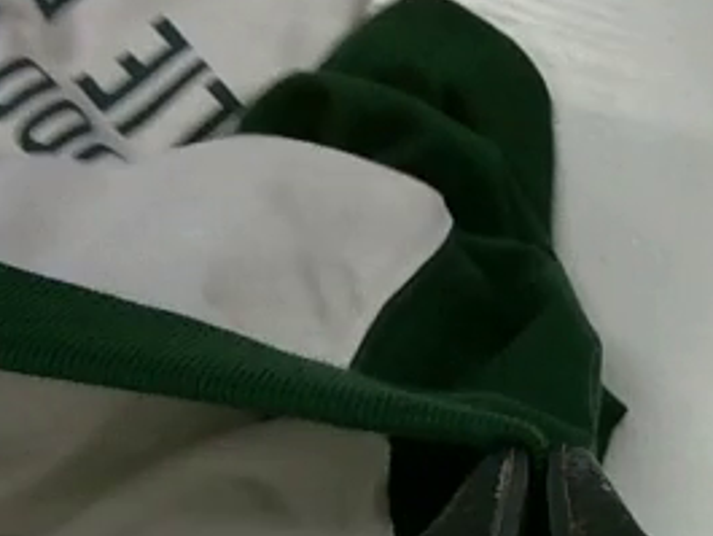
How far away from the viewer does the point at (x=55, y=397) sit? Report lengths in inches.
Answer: About 7 in from the camera.
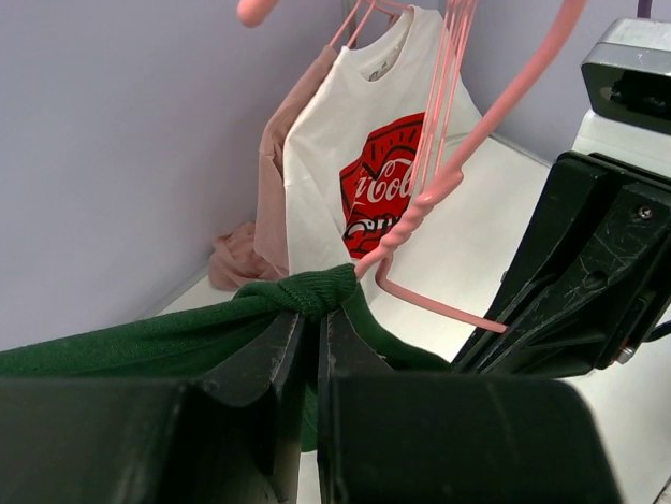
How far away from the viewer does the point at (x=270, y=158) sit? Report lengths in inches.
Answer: About 19 in from the camera.
